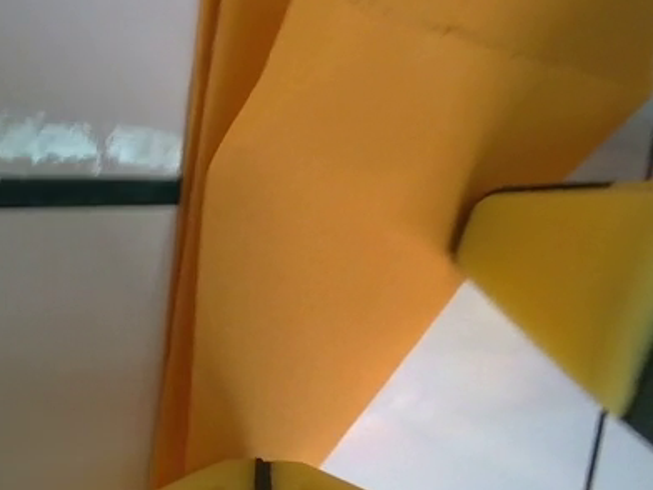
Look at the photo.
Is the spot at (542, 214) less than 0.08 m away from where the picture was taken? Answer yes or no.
no
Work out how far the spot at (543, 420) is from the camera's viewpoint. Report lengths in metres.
0.163 m
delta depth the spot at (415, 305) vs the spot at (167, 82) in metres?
0.039 m
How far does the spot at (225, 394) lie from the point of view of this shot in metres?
0.101 m
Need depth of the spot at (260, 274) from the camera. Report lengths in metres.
0.100 m
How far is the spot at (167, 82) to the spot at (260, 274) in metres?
0.032 m
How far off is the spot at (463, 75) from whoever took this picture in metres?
0.120 m
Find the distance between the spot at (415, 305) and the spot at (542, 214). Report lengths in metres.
0.028 m
